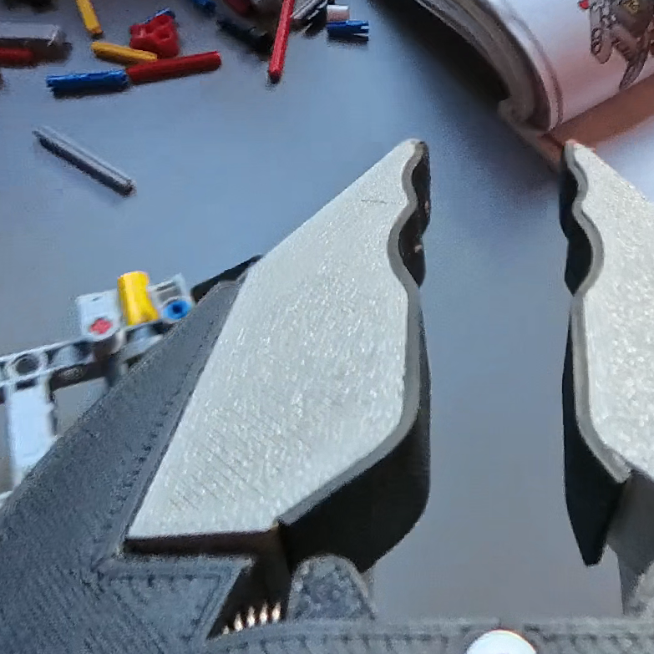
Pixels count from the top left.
How much farther point (131,342) is than point (355,529) from the camera: 101 mm.
The depth of point (466,482) is 172 mm.
Comparing point (1,490) and point (195,126), the smaller distance from the camera belongs to point (1,490).
The vector from point (466,482) to point (578,564) has a length of 32 mm.
Relative to the camera, point (578,564) sits at a depth of 160 mm.
